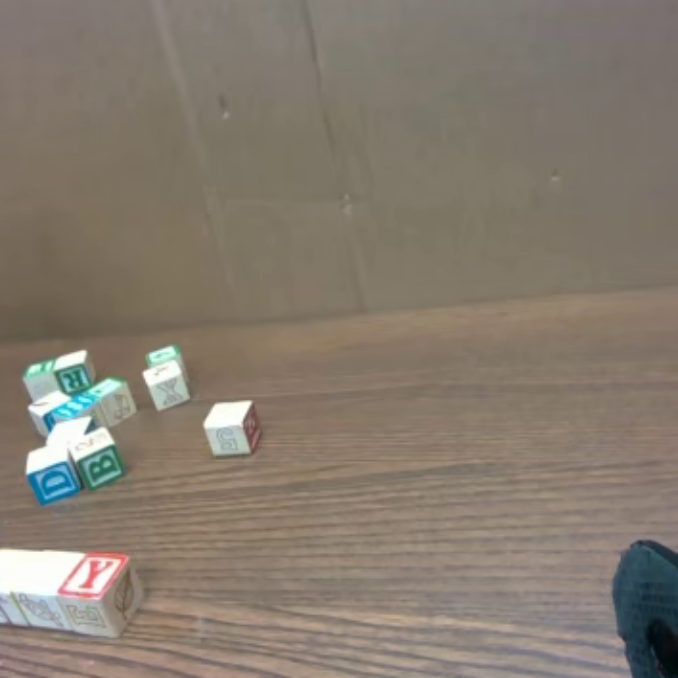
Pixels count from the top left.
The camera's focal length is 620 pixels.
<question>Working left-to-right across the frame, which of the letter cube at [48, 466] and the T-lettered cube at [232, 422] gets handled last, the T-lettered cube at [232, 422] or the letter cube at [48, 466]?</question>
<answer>The T-lettered cube.</answer>
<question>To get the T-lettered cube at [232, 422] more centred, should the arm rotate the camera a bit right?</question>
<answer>No.</answer>
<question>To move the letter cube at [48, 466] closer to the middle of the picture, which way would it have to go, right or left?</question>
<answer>Right.</answer>
